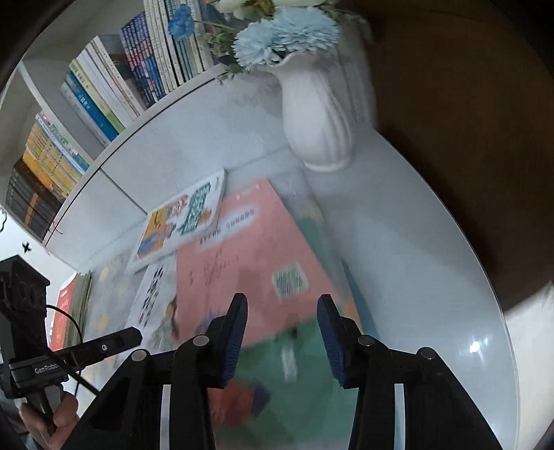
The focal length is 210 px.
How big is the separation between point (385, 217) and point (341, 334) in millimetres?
160

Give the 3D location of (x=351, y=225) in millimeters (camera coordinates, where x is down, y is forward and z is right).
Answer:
(-17, 211, 75)

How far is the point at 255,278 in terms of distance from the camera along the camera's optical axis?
20.2 cm

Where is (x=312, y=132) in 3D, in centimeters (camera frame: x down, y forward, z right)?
(-12.6, 21.7, 3.9)

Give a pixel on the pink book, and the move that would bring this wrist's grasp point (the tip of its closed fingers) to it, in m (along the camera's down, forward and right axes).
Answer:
[249, 249], offset (-0.029, 0.097, -0.032)

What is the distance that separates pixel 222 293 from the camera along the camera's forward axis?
0.205 metres

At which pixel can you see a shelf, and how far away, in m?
[152,110], 0.239 m

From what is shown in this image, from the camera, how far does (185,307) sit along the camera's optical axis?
21.4 centimetres

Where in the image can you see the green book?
(305, 373)

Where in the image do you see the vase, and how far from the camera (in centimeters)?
(319, 114), 19.6 centimeters

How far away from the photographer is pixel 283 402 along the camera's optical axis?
13.1 centimetres

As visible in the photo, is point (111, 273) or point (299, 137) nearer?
point (299, 137)

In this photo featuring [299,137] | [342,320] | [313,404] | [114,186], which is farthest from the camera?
[114,186]

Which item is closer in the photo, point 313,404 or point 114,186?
point 313,404

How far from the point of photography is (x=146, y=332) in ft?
0.743

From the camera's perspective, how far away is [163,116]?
252 mm

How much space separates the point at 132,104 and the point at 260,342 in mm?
416

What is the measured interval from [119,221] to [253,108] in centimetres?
38.0

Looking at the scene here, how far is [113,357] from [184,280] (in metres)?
0.197

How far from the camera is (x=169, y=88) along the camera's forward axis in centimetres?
25.3

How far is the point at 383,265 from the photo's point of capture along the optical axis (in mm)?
176
